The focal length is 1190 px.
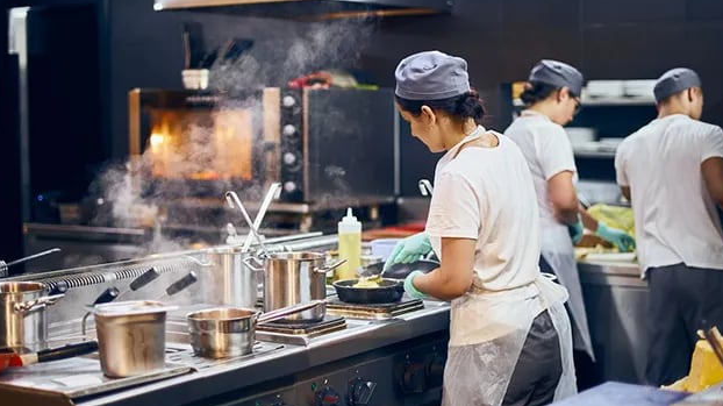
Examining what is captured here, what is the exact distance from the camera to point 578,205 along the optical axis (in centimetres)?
538

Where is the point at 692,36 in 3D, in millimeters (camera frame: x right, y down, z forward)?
(1669, -839, 6023)

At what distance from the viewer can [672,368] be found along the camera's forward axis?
17.8 ft

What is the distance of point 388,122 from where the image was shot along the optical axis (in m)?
6.43

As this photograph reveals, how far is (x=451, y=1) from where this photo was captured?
6598 millimetres

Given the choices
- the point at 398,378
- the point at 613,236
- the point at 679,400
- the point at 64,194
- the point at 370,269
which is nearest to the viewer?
the point at 679,400

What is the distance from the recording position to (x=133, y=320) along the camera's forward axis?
9.58 ft

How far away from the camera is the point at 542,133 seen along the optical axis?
5.31 m

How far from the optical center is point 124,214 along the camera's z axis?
22.2 feet

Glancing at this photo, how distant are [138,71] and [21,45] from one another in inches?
44.3

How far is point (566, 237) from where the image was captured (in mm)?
5413

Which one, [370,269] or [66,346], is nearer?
[66,346]

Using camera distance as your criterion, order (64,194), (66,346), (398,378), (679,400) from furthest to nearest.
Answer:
(64,194) → (398,378) → (66,346) → (679,400)

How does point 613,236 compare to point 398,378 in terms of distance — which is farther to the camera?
point 613,236

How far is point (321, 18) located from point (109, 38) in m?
2.21

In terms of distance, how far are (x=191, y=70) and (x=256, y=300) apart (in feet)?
8.49

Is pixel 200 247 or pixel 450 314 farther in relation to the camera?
pixel 200 247

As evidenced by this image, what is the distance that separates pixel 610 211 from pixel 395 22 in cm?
168

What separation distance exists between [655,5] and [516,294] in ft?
9.80

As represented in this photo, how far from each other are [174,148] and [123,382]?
3511 mm

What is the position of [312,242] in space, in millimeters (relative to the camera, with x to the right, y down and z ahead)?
(-209, 167, 5008)

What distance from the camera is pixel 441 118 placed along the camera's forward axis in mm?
3582

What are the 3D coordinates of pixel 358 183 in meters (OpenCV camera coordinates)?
(-0.02, -0.10, 6.24)
